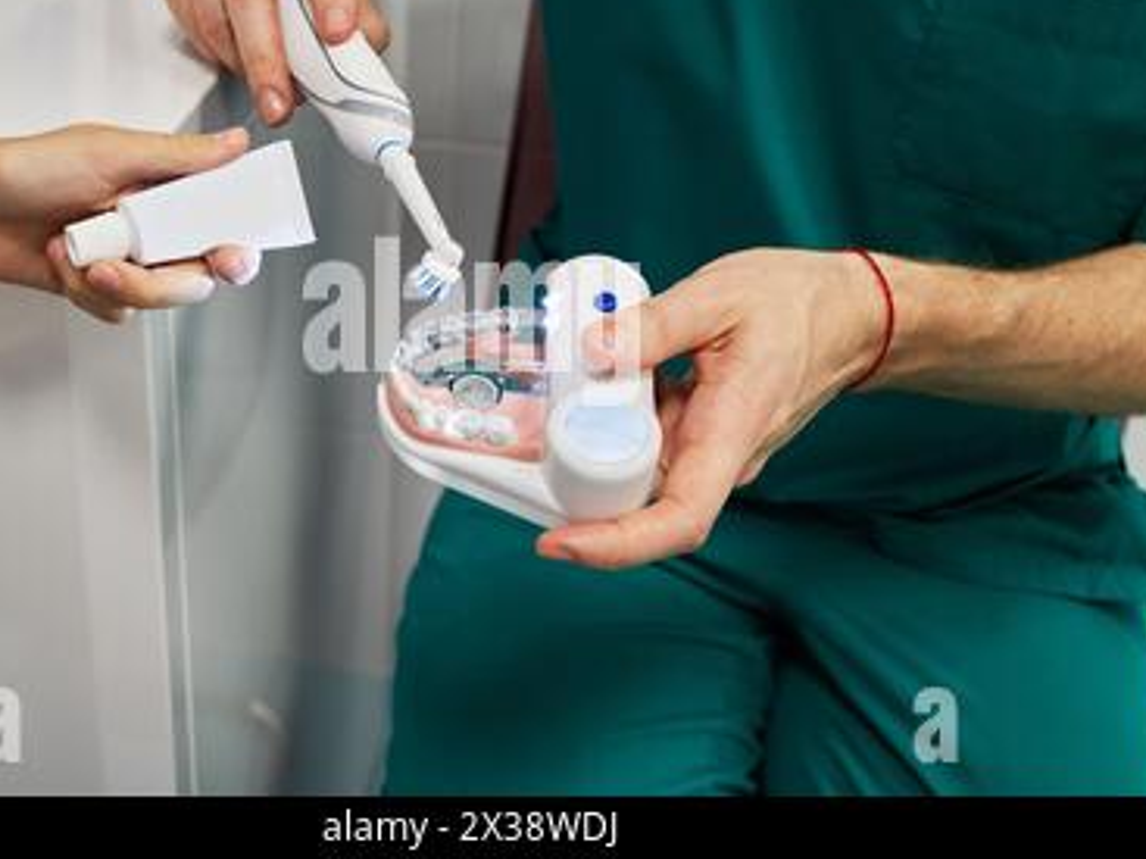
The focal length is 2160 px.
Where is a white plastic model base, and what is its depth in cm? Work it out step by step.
Pixel: (529, 404)
Opposite edges: (379, 395), (654, 413)
Size in the image = √((654 − 379)² + (413 − 395)²) = 276 px
Real size ≈ 12.1 cm
Depth = focal length × real size / size in the image = 2160 × 12.1 / 276 = 94.7 cm
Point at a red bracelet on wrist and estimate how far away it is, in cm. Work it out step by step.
Pixel: (891, 317)
Opposite edges: (863, 248), (875, 373)
Size in the image = √((875 − 863)² + (373 − 248)²) = 126 px
Real size ≈ 6.1 cm
Depth = focal length × real size / size in the image = 2160 × 6.1 / 126 = 104.6 cm
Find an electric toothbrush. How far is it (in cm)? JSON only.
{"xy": [366, 123], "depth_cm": 104.8}
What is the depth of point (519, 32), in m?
1.570
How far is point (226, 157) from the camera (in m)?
0.996
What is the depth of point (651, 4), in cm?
120.5
